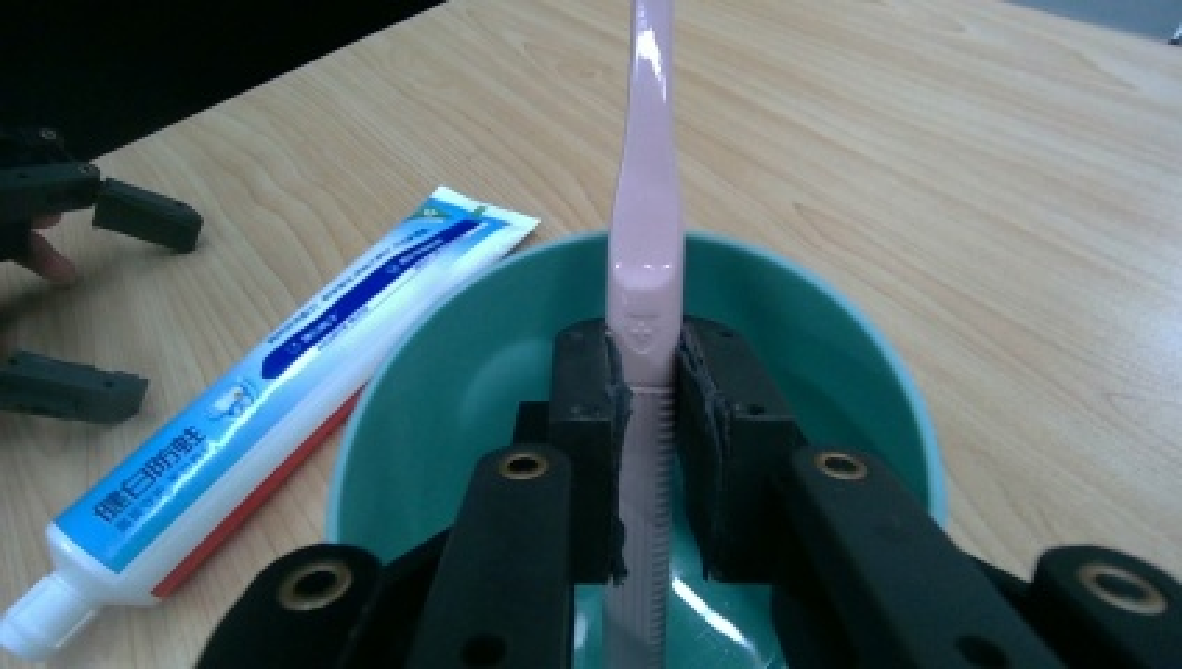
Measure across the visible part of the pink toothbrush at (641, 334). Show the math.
Physical size: about 1.1 cm
Edges: (611, 334), (678, 334)
Size in pixels = 678 - 611 = 67 px
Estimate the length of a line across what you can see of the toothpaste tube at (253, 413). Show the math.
Physical size: about 3.8 cm
Edges: (221, 376), (297, 465)
Size in pixels = sqrt((297 - 221)^2 + (465 - 376)^2) = 117 px
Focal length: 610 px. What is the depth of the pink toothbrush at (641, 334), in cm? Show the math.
Distance from the camera = focal length * physical size / size in pixels = 610 * 1.1 / 67 = 10.0 cm
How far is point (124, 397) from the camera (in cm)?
22.2
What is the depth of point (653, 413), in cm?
9.8
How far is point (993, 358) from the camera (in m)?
0.201
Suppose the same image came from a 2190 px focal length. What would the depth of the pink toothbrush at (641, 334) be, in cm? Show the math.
Distance from the camera = focal length * physical size / size in pixels = 2190 * 1.1 / 67 = 36.0 cm
